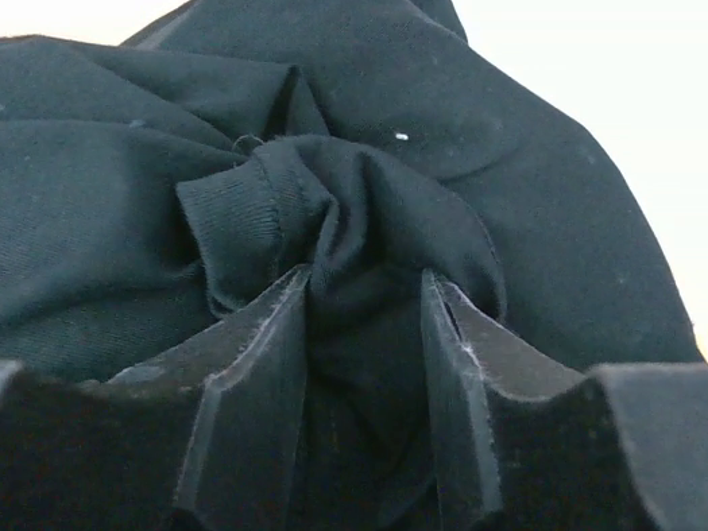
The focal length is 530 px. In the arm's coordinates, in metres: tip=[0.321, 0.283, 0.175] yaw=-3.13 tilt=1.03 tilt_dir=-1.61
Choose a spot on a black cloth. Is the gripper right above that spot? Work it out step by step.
Black cloth: pixel (310, 115)
Going straight down, the gripper lands at: (367, 281)
Gap right in the picture ≈ -0.017 m
Gap up in the picture ≈ 0.050 m
Picture right, in the arm's axes = (cos(yaw), sin(yaw)) = (cos(-3.13), sin(-3.13)) = (-1.000, -0.012)
Picture up, in the arm's axes = (-sin(yaw), cos(yaw)) = (0.012, -1.000)
Move = gap right × picture right + gap up × picture up = -0.017 × (-1.000, -0.012) + 0.050 × (0.012, -1.000) = (0.018, -0.050) m
Target = tip + move = (0.321, 0.283) + (0.018, -0.050) = (0.339, 0.233) m
Distance to move = √(0.018² + (-0.050)²) = 0.053 m
Lined up (within 0.02 m)? 0.053 ≥ 0.02, so no
